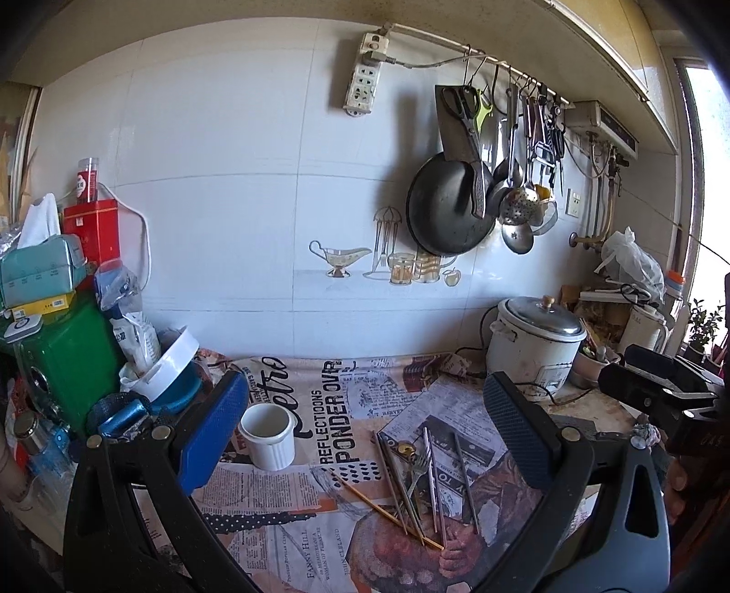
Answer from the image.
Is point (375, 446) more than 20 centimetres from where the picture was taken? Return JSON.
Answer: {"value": true}
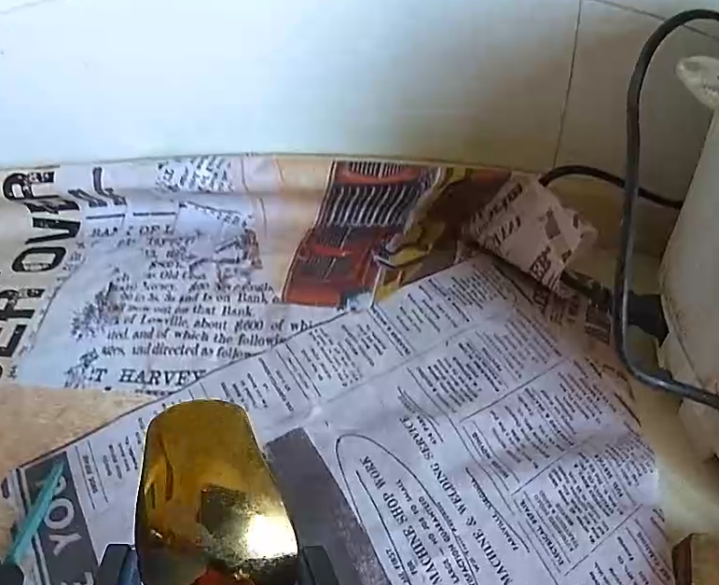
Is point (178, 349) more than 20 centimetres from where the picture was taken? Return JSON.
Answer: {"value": true}
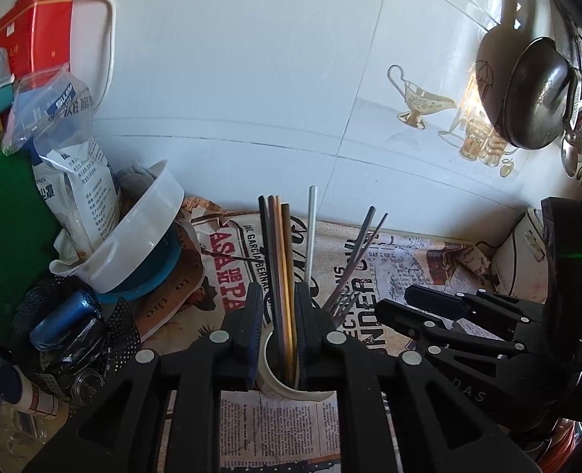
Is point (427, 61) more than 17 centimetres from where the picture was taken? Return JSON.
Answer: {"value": true}
